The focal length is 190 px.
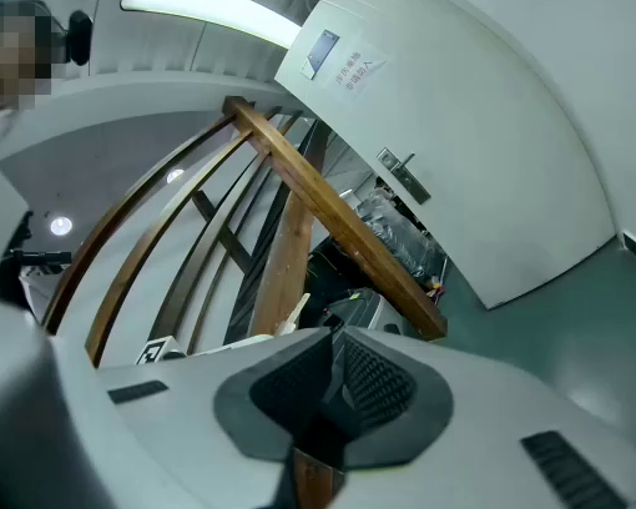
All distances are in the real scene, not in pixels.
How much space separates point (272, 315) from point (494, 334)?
3.955ft

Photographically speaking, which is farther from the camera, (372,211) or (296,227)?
(372,211)

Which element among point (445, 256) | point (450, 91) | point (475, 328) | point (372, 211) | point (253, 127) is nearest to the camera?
point (450, 91)

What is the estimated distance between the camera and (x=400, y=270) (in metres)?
1.151

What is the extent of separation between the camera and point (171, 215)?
25.25 inches

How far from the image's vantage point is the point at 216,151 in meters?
2.696

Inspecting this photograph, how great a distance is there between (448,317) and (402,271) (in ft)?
1.895

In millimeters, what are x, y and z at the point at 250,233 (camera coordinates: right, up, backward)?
(-904, 264, -2435)

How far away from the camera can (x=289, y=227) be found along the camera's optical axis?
104.9 cm

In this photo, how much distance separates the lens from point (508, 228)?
0.654 metres

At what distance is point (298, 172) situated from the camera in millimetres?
1097

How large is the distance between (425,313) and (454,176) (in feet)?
2.753

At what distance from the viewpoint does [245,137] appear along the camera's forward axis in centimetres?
106.3

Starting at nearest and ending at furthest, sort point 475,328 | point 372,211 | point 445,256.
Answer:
point 475,328, point 372,211, point 445,256

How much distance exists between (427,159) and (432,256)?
4.222ft

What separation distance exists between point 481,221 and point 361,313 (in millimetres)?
746

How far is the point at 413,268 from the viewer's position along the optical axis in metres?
1.557

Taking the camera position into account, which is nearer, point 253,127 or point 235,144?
point 235,144

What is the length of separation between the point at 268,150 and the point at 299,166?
253mm

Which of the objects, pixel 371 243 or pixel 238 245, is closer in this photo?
pixel 371 243

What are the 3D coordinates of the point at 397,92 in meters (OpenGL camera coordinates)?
(0.357, 0.747, -0.647)

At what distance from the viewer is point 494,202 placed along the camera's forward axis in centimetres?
64.6

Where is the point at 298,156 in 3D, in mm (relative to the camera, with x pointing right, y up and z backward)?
(-138, 652, -1162)
